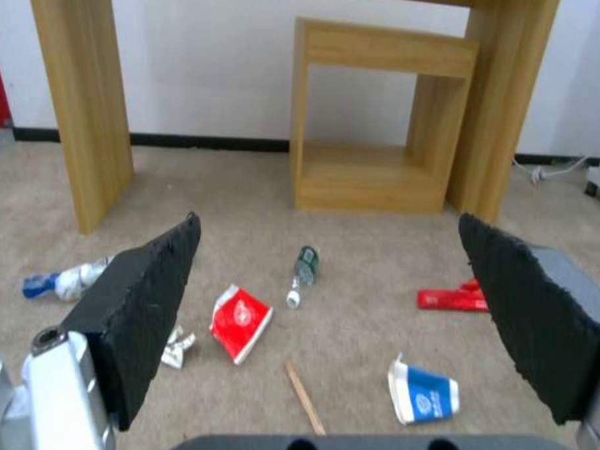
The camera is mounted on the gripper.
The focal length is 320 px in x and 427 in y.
Quick one: depth of the surface at (269,233) in mm?
=> ~1021 millimetres
Quick one: depth of the surface at (182,431) in mm?
=> ~549 millimetres
Quick one: depth of the blue-white cup seen at (422,399) in mm?
=> ~588 millimetres
Quick one: depth of the surface at (591,200) in mm?
=> ~1439 millimetres
Quick one: depth of the surface at (388,209) in mm?
=> ~1185 millimetres
Quick one: depth of the surface at (434,331) in mm?
=> ~758 millimetres
